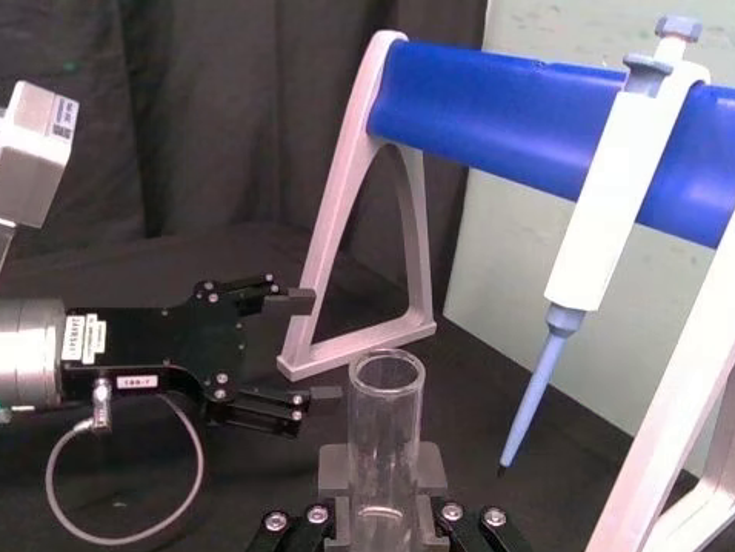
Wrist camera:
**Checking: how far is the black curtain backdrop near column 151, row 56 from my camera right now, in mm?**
686

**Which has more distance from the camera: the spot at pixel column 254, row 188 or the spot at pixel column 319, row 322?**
spot at pixel column 254, row 188

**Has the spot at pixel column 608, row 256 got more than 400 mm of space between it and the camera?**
No

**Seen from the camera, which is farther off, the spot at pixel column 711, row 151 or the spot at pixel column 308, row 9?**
spot at pixel column 308, row 9

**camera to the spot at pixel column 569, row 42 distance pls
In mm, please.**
782

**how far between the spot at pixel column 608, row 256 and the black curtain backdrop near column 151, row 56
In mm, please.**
591

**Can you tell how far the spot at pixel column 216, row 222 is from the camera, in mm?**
825

